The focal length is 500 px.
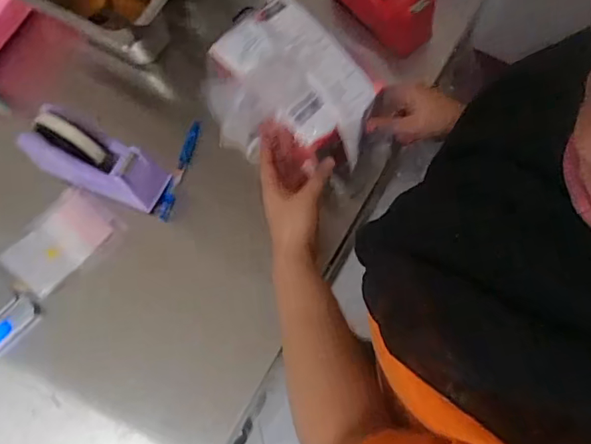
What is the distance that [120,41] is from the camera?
0.609 meters

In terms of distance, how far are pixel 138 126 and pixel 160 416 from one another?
0.450 meters

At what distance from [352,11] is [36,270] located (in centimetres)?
51.4

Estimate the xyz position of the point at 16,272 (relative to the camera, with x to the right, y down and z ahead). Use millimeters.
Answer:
(-325, 58, 618)

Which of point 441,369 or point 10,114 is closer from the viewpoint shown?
point 441,369

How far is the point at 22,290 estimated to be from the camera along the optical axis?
0.622 meters

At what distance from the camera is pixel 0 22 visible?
0.661 metres

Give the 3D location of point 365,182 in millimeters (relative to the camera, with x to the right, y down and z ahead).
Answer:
(88, -50, 616)

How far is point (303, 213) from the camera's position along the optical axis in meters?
0.502

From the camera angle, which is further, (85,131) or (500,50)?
(500,50)

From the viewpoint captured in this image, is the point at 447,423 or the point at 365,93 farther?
the point at 365,93

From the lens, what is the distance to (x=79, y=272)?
636 millimetres

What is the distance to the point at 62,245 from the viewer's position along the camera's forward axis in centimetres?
62.9

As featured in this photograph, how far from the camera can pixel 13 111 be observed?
2.460ft

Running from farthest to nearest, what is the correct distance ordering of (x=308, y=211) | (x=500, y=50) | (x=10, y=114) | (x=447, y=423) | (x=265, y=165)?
(x=500, y=50), (x=10, y=114), (x=265, y=165), (x=308, y=211), (x=447, y=423)

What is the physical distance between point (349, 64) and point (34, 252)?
1.410 feet

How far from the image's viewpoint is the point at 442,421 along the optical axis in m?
0.226

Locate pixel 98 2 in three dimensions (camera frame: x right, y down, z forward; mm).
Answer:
(-265, -298, 691)

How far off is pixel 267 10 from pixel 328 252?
1.141 feet

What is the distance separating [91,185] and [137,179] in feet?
0.232

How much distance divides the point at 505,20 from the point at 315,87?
84.7 centimetres

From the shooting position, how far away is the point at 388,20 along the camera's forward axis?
25.78 inches

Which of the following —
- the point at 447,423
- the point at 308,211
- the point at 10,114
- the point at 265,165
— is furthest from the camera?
the point at 10,114
